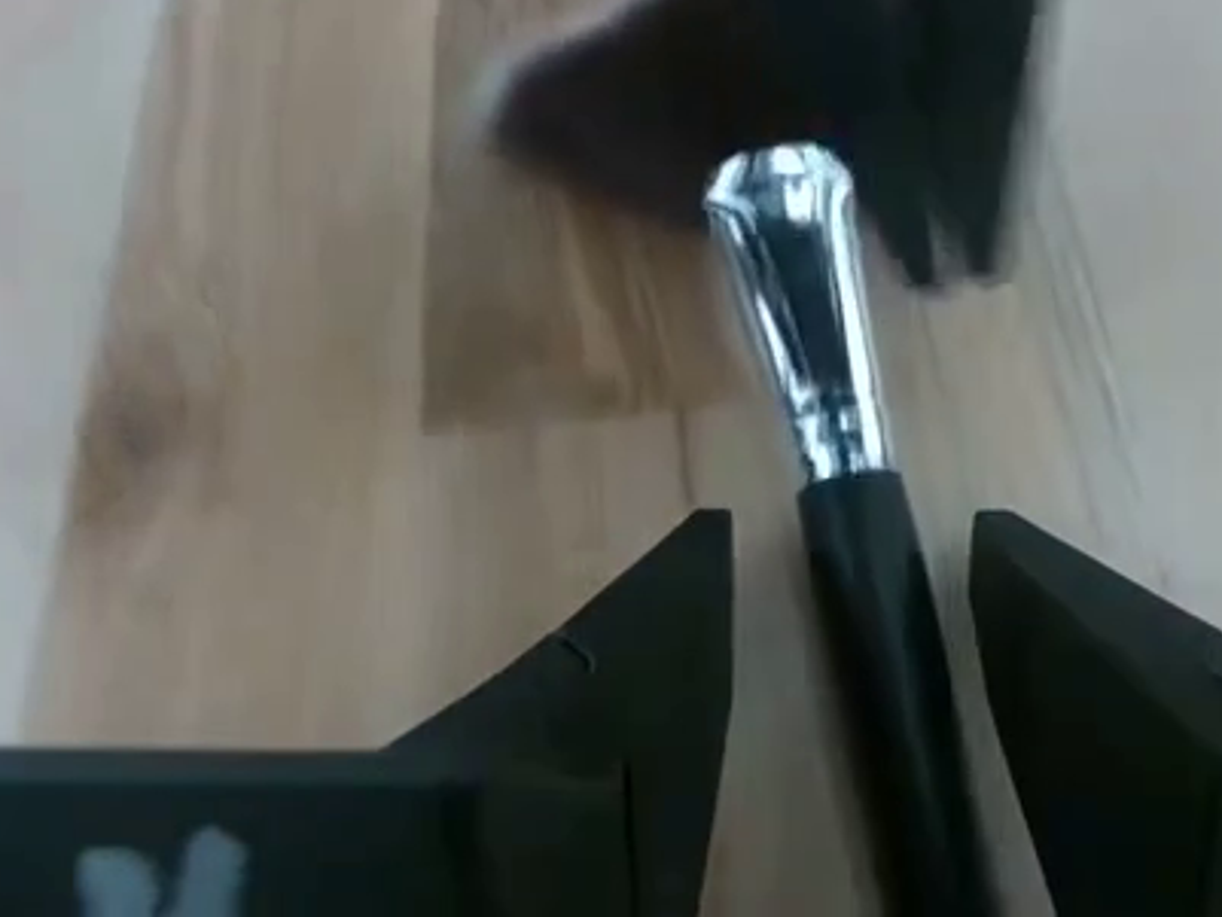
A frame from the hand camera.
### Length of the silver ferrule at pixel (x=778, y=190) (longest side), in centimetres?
3.9cm

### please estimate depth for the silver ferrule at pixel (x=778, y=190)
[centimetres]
11.6cm

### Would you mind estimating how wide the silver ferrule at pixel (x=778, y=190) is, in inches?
0.6in

